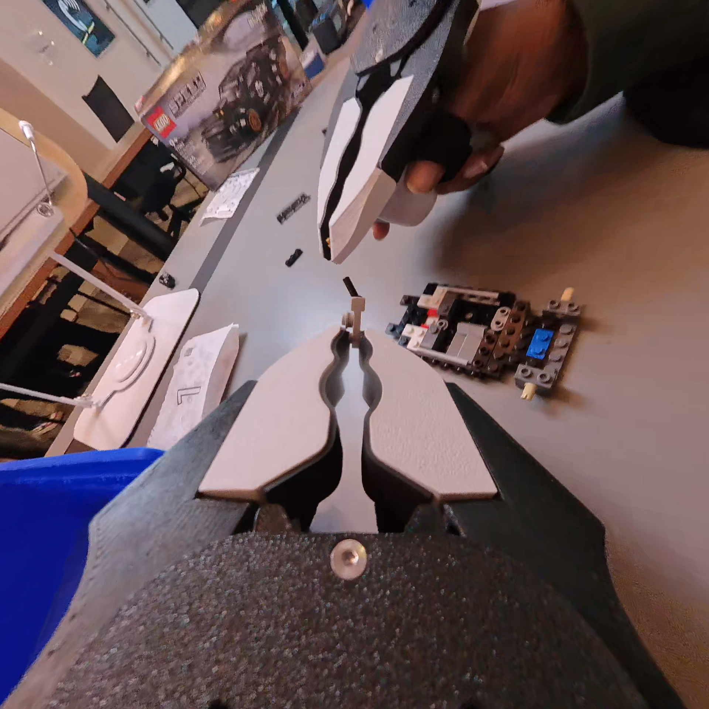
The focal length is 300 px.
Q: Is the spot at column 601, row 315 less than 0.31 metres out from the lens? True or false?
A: True
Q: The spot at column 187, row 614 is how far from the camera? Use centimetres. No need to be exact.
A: The depth is 4 centimetres.
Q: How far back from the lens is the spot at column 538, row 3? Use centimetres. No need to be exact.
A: 15 centimetres.
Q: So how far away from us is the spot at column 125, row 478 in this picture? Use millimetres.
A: About 174 millimetres from the camera.
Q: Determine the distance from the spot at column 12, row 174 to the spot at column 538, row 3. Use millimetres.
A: Estimated: 424 millimetres.
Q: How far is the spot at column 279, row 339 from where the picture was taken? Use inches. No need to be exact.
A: It's 11 inches away.
